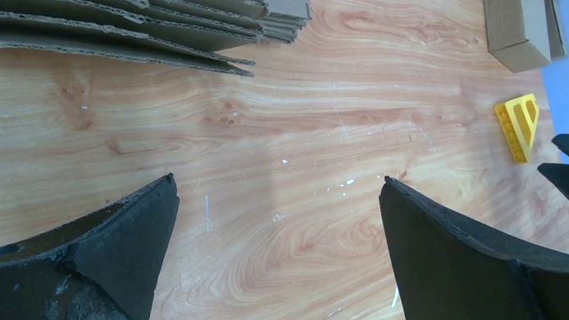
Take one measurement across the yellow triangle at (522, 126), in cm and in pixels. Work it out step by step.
Physical size: about 8.5 cm
Endpoints: (514, 99), (531, 152)
Size in the image = sqrt((531 - 514)^2 + (152 - 99)^2) = 56 px
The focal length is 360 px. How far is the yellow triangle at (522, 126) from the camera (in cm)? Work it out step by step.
Depth = focal length * physical size / size in the image = 360 * 8.5 / 56 = 54.6 cm
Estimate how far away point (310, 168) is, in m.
0.276
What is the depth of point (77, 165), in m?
0.181
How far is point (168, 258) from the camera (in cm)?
20.0
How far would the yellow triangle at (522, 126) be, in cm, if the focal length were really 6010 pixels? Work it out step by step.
Depth = focal length * physical size / size in the image = 6010 * 8.5 / 56 = 912.2 cm
